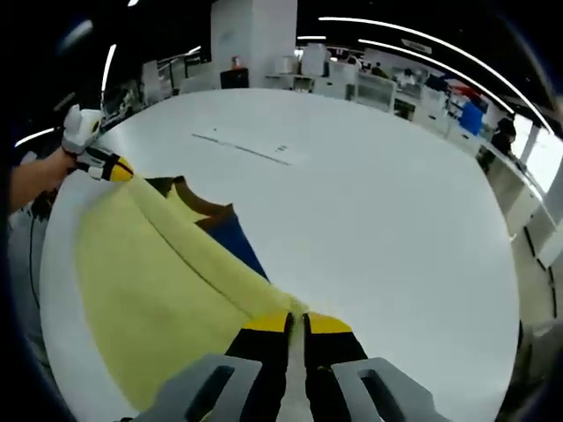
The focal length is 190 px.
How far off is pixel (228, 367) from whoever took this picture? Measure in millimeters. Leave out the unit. 49
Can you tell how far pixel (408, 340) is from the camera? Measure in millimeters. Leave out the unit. 131
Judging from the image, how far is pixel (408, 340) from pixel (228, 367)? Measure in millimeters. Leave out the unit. 174
